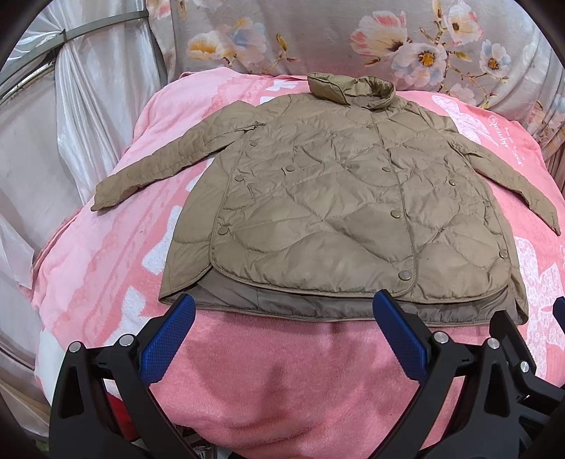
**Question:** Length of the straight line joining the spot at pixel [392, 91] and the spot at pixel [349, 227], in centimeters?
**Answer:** ~42.9 cm

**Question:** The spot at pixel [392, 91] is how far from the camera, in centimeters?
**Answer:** ~40.5 cm

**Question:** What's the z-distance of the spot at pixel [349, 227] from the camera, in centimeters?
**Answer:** ~22.5 cm

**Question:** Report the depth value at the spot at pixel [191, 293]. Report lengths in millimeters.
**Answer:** ~211 mm

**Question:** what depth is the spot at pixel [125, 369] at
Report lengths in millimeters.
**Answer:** ~46 mm

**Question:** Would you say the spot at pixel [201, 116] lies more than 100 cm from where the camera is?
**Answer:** no

